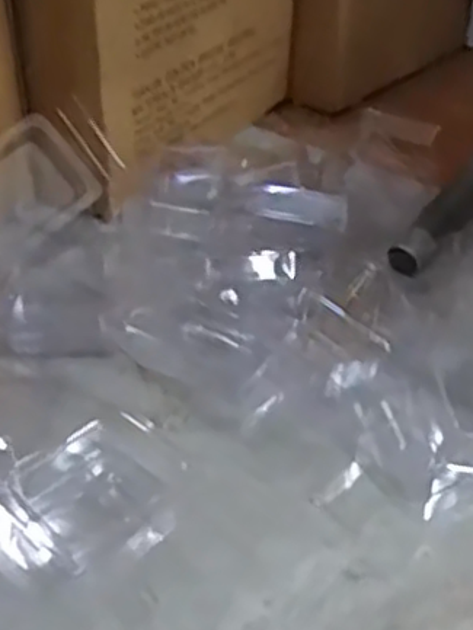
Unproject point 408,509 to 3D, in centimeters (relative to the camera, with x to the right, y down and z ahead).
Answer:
(8.7, 9.8, 45.7)

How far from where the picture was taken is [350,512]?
0.456m

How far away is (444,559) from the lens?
0.434 metres

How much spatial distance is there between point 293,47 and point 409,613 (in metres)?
0.570

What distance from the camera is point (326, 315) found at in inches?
21.56

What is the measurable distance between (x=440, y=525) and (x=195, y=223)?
0.250m

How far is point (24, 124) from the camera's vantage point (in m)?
0.621

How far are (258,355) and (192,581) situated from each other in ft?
0.489

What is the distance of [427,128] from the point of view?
739 millimetres

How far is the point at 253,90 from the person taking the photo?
79.1 cm

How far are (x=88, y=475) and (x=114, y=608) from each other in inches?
3.23

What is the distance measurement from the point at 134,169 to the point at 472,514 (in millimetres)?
351

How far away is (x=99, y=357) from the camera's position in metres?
0.546

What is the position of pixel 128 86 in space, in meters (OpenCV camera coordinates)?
(-0.078, -0.166, 0.629)

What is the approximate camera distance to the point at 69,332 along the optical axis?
0.617 m

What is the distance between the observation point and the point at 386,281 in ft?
1.963

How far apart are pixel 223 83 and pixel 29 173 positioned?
18.1cm

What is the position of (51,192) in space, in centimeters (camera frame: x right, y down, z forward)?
(-14.9, -10.0, 71.1)
